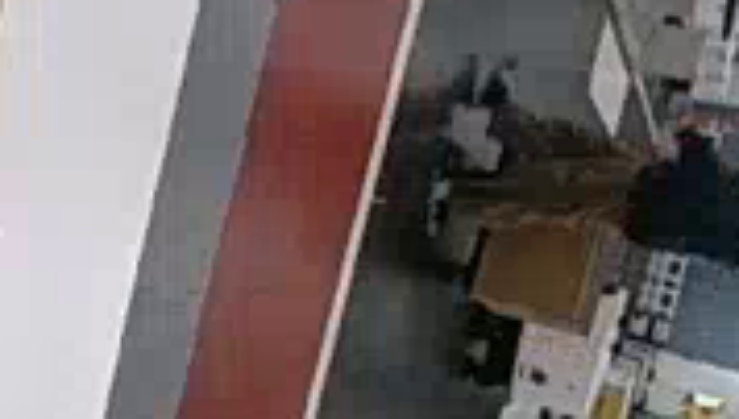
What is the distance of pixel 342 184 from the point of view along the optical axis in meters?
2.80

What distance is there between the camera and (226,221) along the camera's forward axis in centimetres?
217.5

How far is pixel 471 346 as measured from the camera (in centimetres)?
499.5

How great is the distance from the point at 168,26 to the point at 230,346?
200.0cm

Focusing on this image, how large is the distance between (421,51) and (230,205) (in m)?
1.27

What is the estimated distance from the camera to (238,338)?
2384 millimetres

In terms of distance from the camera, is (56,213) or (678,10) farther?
(678,10)

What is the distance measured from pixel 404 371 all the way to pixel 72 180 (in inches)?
142.40

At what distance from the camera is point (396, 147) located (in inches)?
125.44

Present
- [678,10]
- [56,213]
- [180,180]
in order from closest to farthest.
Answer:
1. [56,213]
2. [180,180]
3. [678,10]

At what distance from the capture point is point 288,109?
7.676 ft

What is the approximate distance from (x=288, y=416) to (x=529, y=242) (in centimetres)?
138.5

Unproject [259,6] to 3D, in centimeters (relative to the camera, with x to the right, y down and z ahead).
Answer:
(-25.9, -46.7, 207.5)

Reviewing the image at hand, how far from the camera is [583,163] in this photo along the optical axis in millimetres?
3365

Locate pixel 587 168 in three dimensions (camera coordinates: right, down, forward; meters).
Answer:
(0.773, -0.147, 3.348)

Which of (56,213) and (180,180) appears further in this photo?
(180,180)

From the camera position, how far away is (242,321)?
2380mm

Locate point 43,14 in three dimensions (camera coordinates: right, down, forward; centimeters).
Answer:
(-12.6, -7.5, 33.8)

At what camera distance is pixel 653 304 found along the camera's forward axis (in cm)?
1381.5

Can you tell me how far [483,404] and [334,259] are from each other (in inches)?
122.82

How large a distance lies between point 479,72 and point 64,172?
3.65 meters

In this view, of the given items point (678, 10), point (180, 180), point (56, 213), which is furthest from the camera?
point (678, 10)
